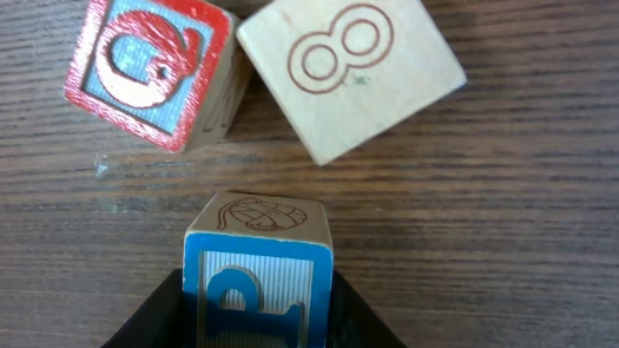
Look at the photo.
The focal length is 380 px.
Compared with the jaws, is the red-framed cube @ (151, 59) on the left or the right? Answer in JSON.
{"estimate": "left"}

